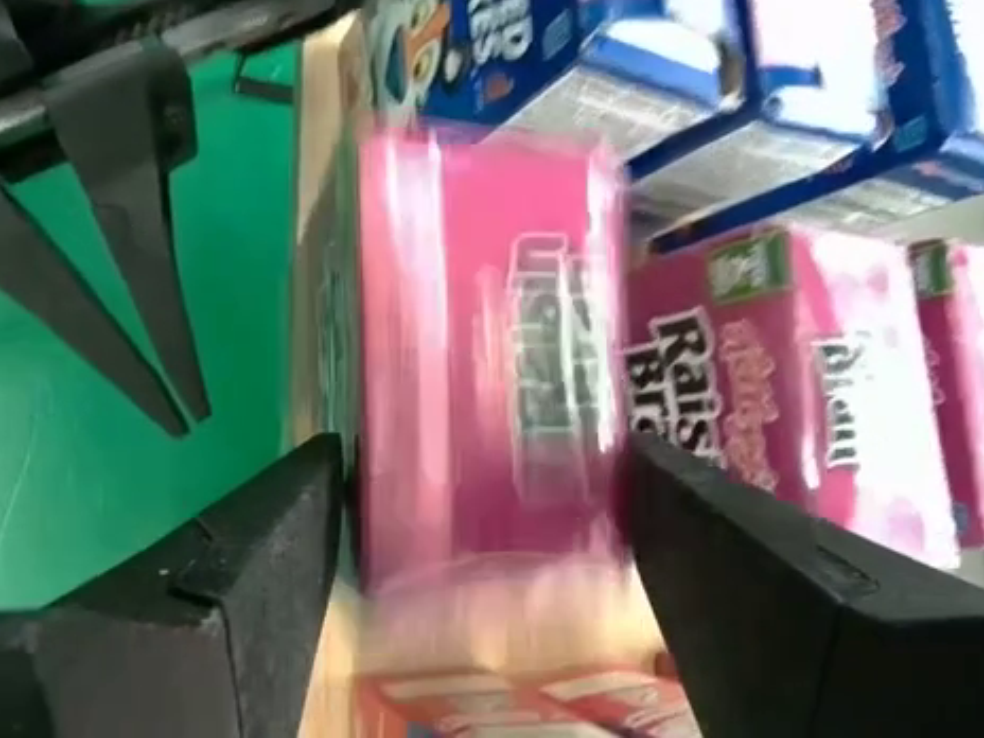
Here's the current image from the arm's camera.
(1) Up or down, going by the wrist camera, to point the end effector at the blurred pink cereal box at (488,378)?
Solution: up
